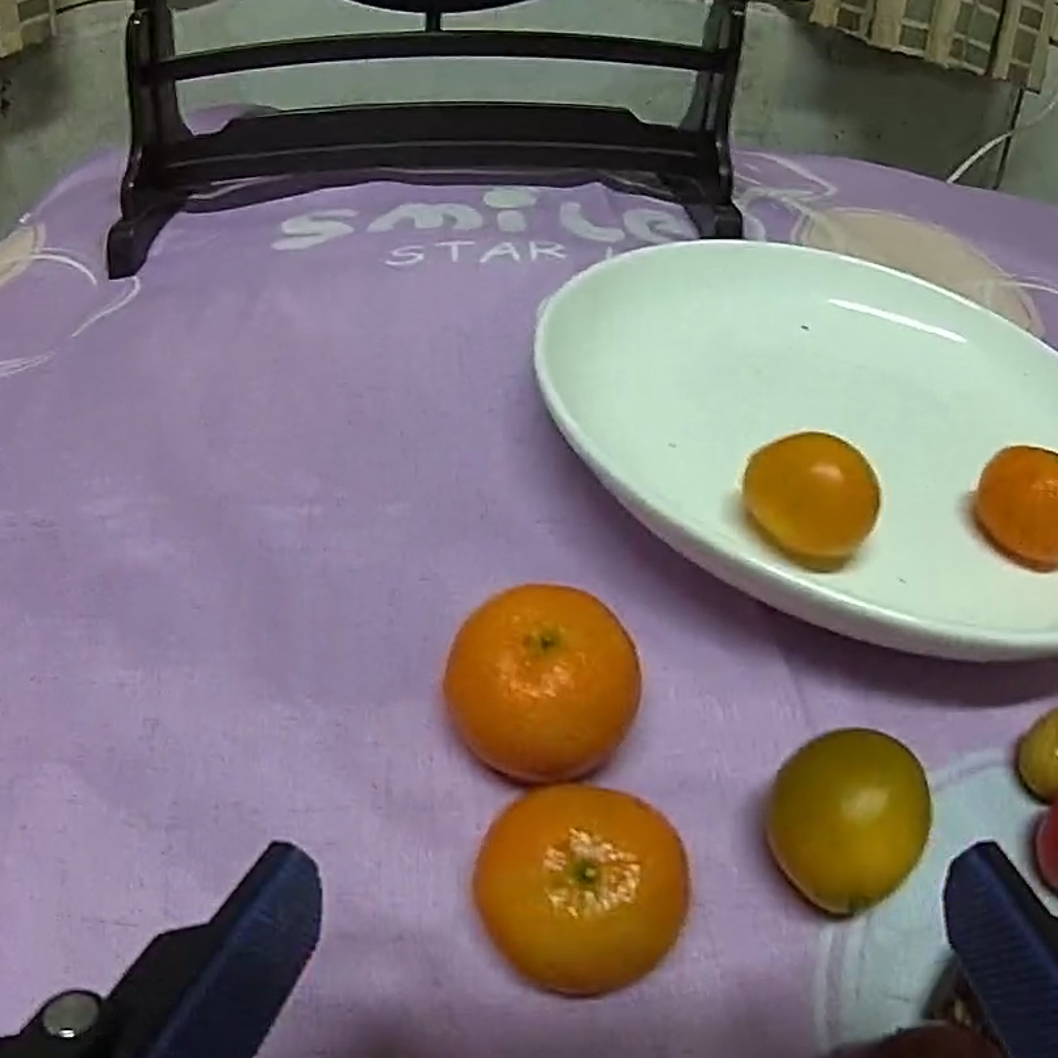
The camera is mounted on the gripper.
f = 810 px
how wide would u say the smooth orange fruit @ (x=581, y=875) is
Report lengths in m. Tell me briefly.

Around 0.042 meters, I'd say.

Pick the farther one: the smooth orange fruit @ (x=581, y=875) or the white plate @ (x=677, y=359). Answer in a sentence.

The white plate is further away.

